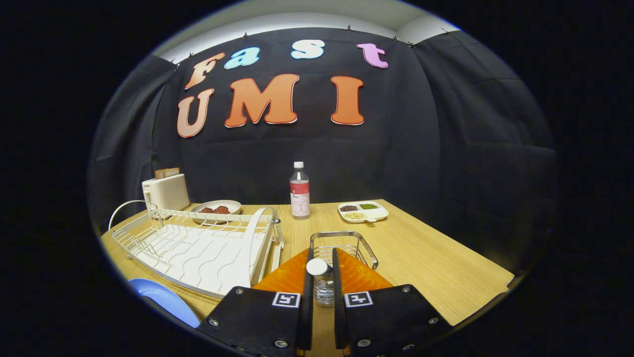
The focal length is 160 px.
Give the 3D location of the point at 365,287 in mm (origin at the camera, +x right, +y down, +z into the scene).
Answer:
(27, 73, 78)

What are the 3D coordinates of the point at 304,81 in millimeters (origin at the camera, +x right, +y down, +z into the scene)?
(-77, -557, 608)

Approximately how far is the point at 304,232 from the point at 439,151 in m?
0.77

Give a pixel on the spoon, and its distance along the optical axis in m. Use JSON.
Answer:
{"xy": [318, 270], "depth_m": 0.100}

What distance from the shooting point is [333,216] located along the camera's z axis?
0.50m

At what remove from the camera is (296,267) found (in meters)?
0.11

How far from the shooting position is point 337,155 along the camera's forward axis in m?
0.69

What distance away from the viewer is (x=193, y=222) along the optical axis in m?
0.38

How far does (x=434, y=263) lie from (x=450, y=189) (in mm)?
607

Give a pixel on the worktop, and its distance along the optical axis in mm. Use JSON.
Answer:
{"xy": [436, 267], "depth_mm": 194}

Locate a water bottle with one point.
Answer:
(299, 191)

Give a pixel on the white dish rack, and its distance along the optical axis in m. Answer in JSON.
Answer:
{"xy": [198, 248], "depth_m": 0.250}

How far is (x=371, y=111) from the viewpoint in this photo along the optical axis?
659 millimetres

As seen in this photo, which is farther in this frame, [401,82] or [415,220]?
[401,82]

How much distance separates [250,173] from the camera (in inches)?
26.43

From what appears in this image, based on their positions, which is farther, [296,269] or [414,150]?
[414,150]

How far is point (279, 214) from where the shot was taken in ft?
1.70

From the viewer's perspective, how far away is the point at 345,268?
10.7 cm

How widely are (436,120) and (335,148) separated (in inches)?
22.95

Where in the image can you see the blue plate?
(163, 297)

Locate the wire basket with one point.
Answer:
(346, 244)

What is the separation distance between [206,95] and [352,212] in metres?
0.97

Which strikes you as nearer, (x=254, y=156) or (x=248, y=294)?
(x=248, y=294)
